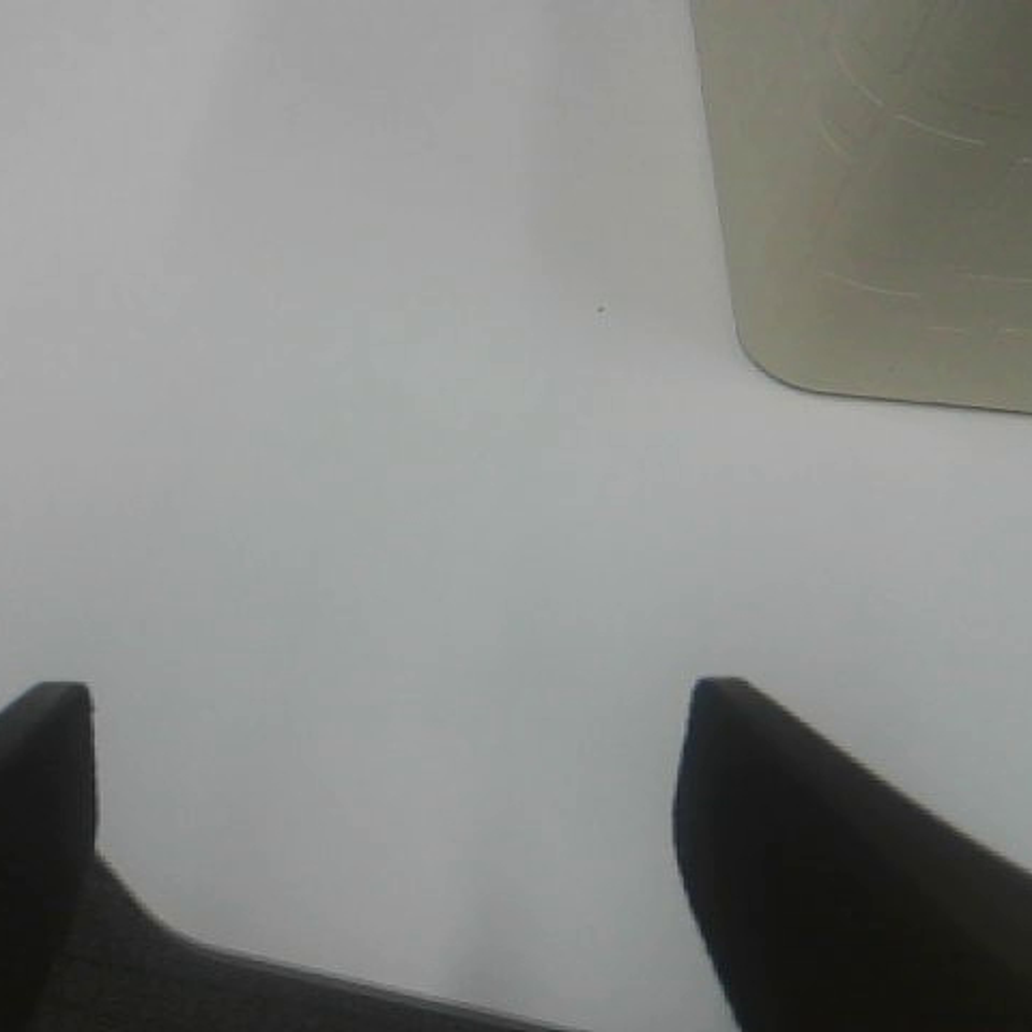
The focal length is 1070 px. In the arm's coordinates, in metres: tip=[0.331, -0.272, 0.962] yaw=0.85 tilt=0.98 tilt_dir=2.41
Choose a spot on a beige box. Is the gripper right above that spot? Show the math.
Beige box: at (904, 194)
Spot straight below the gripper: below the picture
Gap right in the picture: about 0.155 m
Gap up in the picture: about 0.205 m
Picture right, in the arm's axes = (cos(yaw), sin(yaw)) = (cos(0.85), sin(0.85)) = (0.660, 0.751)
Picture up, in the arm's axes = (-sin(yaw), cos(yaw)) = (-0.751, 0.660)
Move = gap right * picture right + gap up * picture up = 0.155 * (0.660, 0.751) + 0.205 * (-0.751, 0.660) = (-0.052, 0.252) m
New position = tip + move = (0.331, -0.272) + (-0.052, 0.252) = (0.279, -0.020) m
Length of the move = sqrt((-0.052)^2 + 0.252^2) = 0.257 m
Lined up (within 0.02 m)? 0.257 >= 0.02, so no
